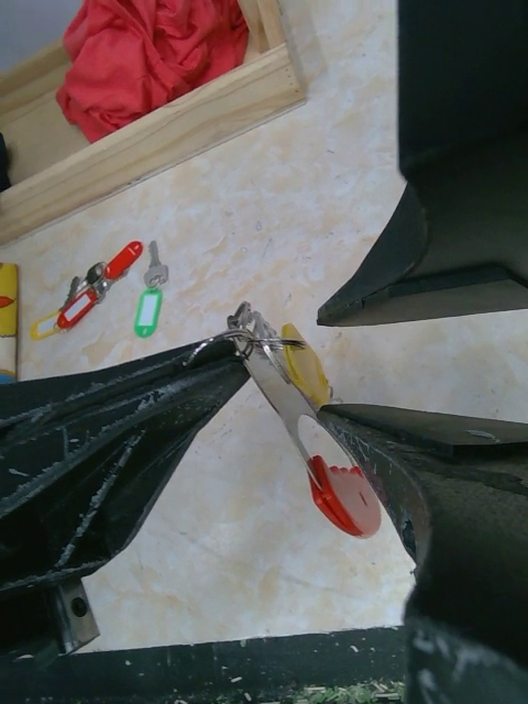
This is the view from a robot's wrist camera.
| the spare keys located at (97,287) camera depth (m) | 0.427 |
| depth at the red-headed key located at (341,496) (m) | 0.139 |
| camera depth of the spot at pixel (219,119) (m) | 0.409 |
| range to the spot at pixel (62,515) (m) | 0.127 |
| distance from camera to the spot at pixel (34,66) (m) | 0.547 |
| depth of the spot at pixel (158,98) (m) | 0.415 |
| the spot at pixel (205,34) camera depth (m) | 0.412 |
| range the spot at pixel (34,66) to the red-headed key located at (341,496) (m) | 0.665 |
